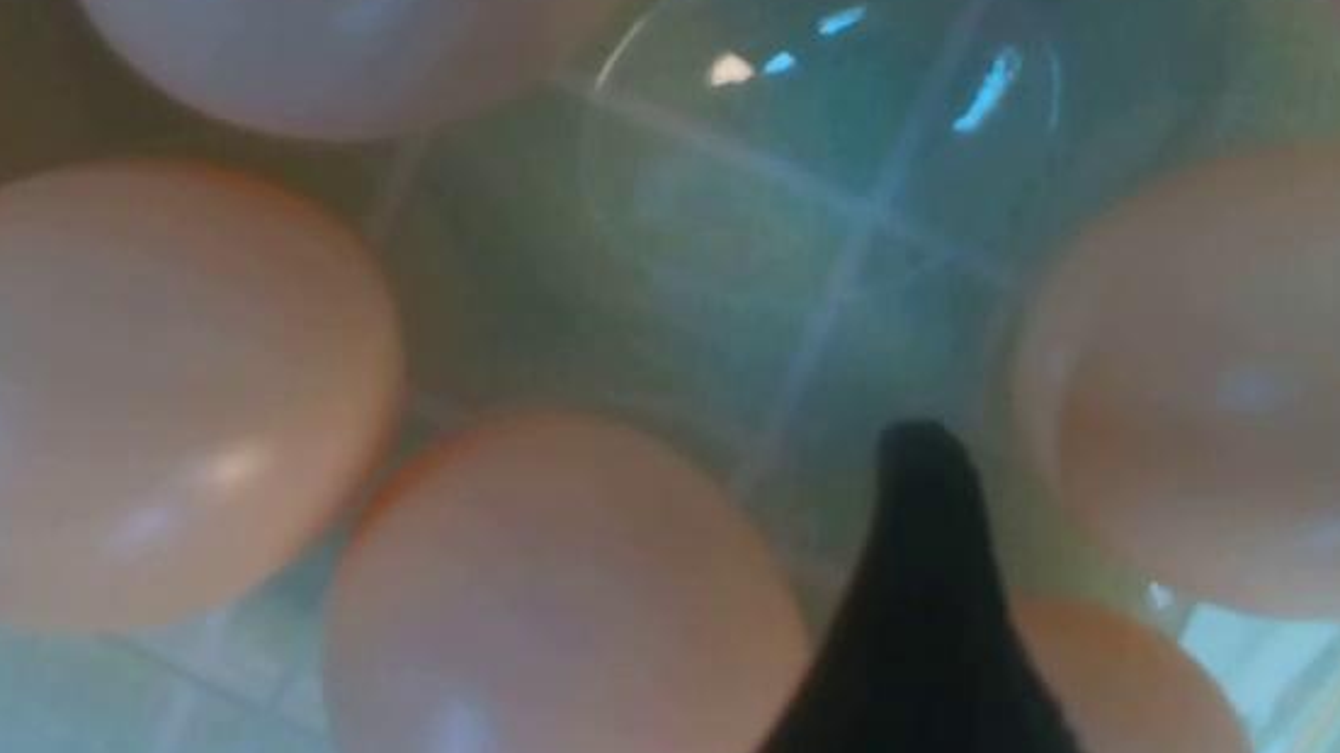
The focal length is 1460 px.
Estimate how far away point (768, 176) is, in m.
0.16
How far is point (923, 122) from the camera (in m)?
0.16
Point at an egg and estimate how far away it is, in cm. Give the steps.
Location: (1270, 382)
Opposite edges: (1269, 151), (1269, 613)
Size in pixels = 613 - 151 = 462 px
True size: about 4.2 cm
Distance from the camera = focal length * true size / size in pixels = 1460 * 4.2 / 462 = 13.3 cm
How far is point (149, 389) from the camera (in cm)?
13.0
